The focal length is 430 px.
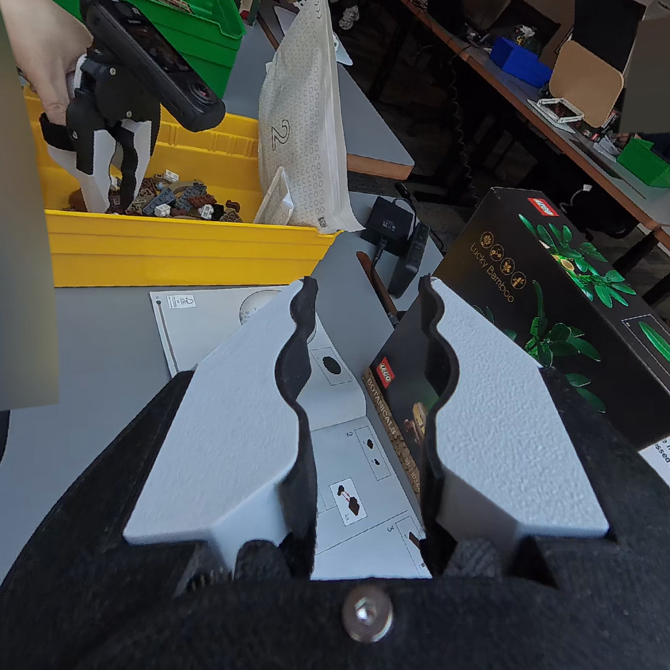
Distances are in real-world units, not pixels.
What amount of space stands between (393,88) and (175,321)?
3.686 metres

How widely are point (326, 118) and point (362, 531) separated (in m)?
0.392

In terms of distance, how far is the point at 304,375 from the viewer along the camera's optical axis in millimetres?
112

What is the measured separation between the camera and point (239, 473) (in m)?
0.074

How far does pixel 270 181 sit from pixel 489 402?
0.485 m

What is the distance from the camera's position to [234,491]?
0.233ft

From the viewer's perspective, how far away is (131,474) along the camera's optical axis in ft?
0.248

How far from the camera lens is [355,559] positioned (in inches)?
14.35

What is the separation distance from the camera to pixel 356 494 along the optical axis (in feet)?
1.310

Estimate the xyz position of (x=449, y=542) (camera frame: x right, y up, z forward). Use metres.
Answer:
(0.105, -0.188, 0.386)

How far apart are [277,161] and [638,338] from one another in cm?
41.2

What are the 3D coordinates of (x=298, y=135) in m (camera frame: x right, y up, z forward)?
(-0.038, 0.217, 0.460)

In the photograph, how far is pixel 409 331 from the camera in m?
0.396

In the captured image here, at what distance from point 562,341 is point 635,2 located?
1.747 metres

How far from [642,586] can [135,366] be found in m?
0.413

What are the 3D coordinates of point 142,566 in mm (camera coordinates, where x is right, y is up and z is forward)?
(-26, -32, 63)

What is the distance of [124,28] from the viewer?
33.1cm

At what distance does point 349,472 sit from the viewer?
41.1 cm
